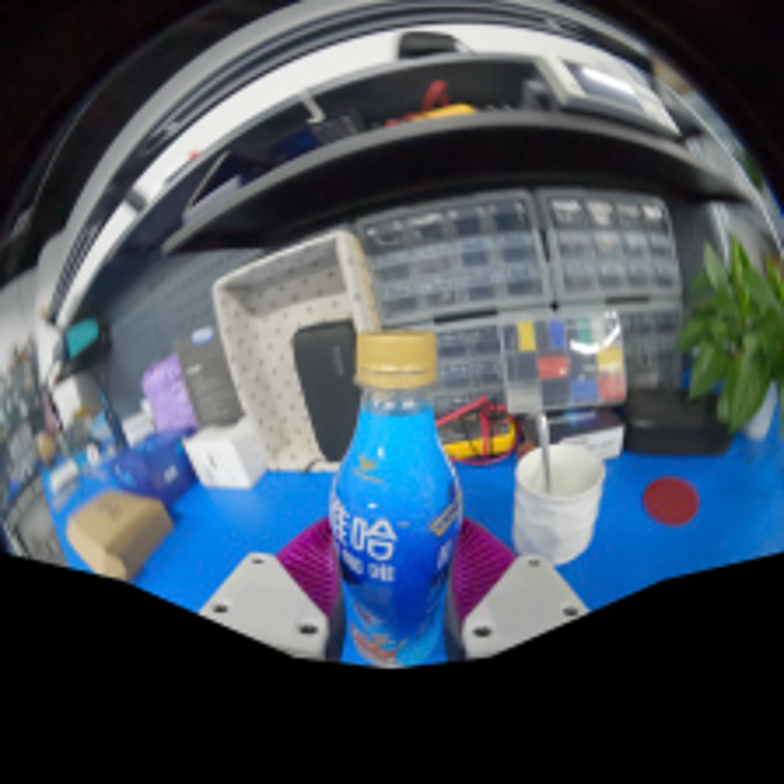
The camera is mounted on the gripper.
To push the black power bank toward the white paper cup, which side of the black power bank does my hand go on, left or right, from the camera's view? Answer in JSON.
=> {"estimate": "left"}
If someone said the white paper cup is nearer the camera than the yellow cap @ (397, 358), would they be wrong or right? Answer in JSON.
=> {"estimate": "wrong"}
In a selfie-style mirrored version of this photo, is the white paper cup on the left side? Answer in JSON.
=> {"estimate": "yes"}
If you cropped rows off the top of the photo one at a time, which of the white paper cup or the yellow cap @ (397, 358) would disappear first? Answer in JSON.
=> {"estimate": "the yellow cap"}
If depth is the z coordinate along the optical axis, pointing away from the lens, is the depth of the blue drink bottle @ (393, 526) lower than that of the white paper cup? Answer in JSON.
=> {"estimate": "yes"}
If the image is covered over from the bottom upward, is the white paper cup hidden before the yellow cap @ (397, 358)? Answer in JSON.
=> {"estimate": "yes"}
